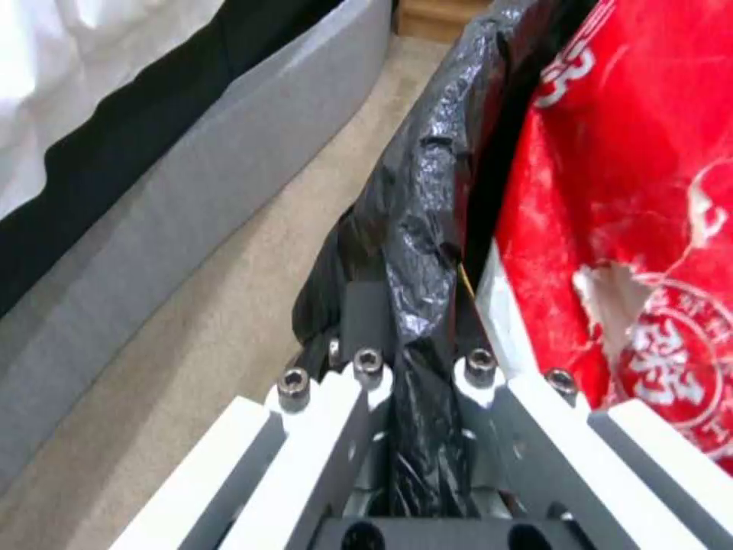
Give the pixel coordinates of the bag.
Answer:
[417,229]

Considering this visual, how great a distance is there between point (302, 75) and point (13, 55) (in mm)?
484

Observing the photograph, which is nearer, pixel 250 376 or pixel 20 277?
pixel 20 277

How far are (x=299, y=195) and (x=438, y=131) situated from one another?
65.8cm

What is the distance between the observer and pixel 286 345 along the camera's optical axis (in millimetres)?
571

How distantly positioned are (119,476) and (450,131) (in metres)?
0.534

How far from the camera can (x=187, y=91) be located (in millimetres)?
526

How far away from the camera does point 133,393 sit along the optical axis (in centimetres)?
52.4

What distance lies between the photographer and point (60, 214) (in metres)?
0.391

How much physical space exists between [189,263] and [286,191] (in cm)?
22.4

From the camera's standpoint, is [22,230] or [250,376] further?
[250,376]

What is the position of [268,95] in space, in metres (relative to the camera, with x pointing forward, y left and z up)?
(0.655, 0.174, 0.235)

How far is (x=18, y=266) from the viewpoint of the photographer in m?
0.363

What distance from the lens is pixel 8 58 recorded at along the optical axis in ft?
0.911

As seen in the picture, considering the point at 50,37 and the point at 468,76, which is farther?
the point at 50,37

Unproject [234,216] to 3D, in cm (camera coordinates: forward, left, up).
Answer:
(67.8, 24.2, 7.7)

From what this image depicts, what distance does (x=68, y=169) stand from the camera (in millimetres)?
386

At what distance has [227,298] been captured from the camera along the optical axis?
0.617 m
